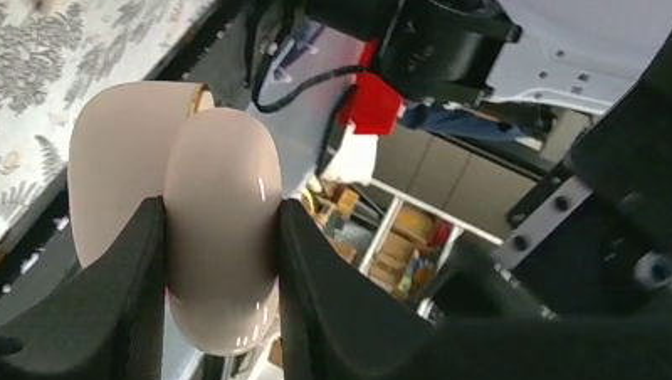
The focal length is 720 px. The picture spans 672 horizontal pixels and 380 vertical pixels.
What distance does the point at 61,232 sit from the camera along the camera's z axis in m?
0.350

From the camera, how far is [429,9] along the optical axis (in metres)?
0.485

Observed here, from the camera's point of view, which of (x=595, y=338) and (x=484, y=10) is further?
(x=484, y=10)

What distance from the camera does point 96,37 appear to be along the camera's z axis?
0.295 m

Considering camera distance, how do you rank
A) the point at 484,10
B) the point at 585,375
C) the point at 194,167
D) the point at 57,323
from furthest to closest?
the point at 484,10, the point at 194,167, the point at 57,323, the point at 585,375

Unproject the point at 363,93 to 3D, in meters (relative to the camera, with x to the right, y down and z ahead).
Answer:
(0.036, -0.139, 1.036)

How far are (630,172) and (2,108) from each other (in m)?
0.222

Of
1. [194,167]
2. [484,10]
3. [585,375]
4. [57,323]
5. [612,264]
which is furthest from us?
[484,10]

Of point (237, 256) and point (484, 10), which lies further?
point (484, 10)

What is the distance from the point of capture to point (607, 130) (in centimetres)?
26.0

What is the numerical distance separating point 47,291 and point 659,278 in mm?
278

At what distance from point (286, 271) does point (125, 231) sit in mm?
28

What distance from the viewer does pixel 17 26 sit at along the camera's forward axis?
0.237m

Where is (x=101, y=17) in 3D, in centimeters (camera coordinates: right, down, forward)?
(-9.9, -7.2, 28.9)

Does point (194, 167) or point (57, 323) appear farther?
point (194, 167)

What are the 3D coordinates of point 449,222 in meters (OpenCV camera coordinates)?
(0.684, 0.191, 4.689)

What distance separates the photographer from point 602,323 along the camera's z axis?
0.123ft

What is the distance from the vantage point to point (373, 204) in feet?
15.442

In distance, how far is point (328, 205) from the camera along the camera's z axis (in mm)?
4314

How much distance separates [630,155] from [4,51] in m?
0.218

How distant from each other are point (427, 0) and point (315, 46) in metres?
0.196

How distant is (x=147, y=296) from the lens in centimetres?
9.9

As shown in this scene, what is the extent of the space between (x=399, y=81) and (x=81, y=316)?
447 mm
